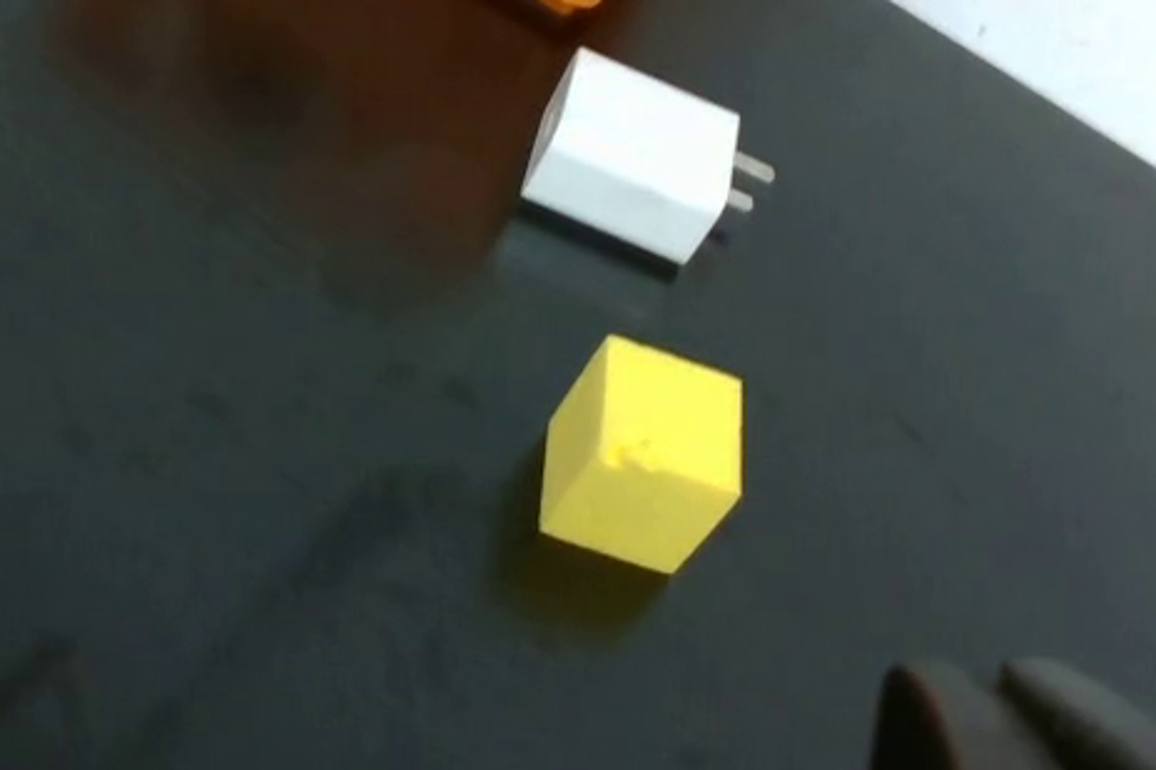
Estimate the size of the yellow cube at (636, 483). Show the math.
Physical span ~ 5.1 cm
Opposite edges: (611, 559), (678, 358)
Span in pixels = sqrt((678 - 611)**2 + (559 - 358)**2) = 212 px
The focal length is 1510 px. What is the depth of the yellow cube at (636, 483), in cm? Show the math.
Depth = focal length * physical span / span in pixels = 1510 * 5.1 / 212 = 36.3 cm
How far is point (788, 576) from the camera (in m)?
0.38
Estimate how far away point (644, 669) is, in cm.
34.8
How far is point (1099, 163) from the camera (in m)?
0.56
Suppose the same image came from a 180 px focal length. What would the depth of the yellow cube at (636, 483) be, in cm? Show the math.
Depth = focal length * physical span / span in pixels = 180 * 5.1 / 212 = 4.3 cm
